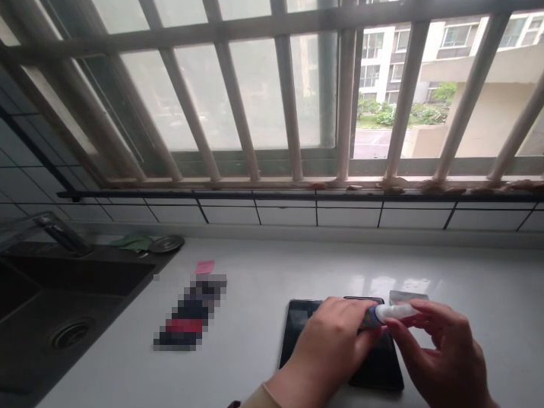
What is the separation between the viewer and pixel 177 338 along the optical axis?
42.6 centimetres

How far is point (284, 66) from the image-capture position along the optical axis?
40.9 cm

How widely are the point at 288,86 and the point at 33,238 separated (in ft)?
2.46

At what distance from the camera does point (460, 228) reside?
0.54 metres

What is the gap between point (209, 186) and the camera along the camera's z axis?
618 millimetres

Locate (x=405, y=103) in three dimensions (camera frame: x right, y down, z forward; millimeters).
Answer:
(228, -227, 395)

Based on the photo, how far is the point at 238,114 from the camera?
1.578 ft

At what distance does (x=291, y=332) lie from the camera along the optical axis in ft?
1.36

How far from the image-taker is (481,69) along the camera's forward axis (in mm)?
342

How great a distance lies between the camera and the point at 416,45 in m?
0.35

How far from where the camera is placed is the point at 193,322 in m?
0.43

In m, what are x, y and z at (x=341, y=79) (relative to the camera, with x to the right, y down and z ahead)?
(0.118, -0.281, 0.403)

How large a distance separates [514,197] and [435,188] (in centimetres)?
16.3

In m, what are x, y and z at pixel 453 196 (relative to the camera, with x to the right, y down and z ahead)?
(0.387, -0.021, 0.483)
